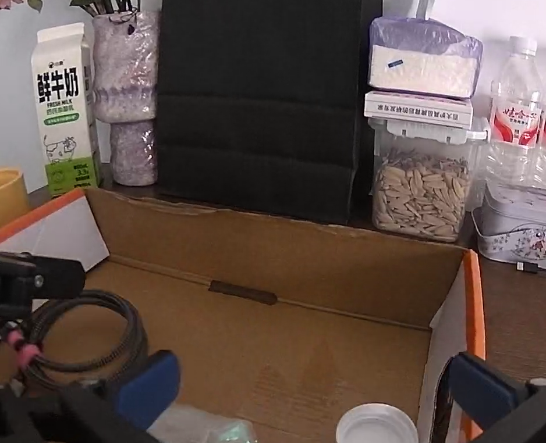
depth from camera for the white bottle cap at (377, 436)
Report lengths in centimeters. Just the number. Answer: 19.3
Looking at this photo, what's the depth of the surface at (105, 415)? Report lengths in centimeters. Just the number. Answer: 7.3
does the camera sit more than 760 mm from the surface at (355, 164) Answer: No
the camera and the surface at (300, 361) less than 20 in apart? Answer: Yes
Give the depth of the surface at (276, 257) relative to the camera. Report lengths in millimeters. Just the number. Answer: 315
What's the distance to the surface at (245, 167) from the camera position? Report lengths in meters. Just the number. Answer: 0.495
